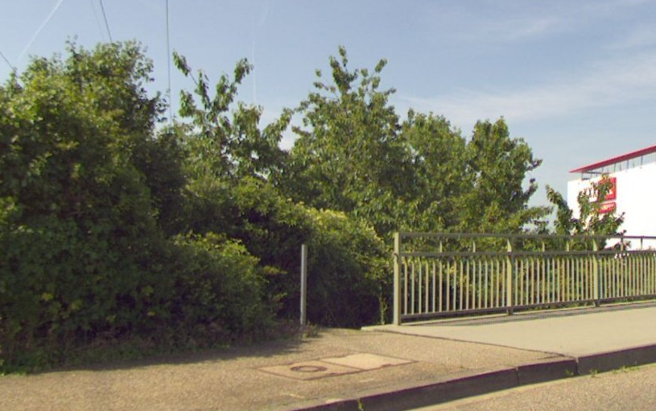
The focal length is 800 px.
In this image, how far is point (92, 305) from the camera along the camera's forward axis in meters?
7.87

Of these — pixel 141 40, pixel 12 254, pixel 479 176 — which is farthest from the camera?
pixel 479 176

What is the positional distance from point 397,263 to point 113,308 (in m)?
5.39

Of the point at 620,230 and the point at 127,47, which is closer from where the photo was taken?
the point at 127,47

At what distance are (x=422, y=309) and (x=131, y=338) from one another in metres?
4.26

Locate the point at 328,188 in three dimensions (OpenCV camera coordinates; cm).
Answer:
(-1, -33, 1647)

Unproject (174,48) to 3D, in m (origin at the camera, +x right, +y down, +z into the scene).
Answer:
(-2.96, -2.89, 15.43)

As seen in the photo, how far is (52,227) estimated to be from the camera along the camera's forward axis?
7.68 m

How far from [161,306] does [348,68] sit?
44.0 ft

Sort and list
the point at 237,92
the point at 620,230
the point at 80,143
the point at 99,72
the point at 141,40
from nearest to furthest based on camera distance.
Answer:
the point at 80,143
the point at 99,72
the point at 141,40
the point at 237,92
the point at 620,230

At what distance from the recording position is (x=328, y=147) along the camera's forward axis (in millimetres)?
17978

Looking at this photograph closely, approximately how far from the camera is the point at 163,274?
338 inches

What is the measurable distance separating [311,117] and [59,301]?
15.1 metres

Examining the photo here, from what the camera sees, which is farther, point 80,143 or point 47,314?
point 80,143

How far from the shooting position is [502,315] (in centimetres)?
1175

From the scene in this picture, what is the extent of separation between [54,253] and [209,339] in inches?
79.2

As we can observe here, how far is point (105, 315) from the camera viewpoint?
7971 mm

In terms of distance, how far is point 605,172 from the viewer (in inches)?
683

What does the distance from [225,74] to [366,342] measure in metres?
8.41

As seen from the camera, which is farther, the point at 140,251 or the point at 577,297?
the point at 577,297

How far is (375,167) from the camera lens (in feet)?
67.7

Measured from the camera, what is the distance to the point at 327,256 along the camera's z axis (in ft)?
38.8

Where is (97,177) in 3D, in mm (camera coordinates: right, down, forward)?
(-2390, -273, 8287)
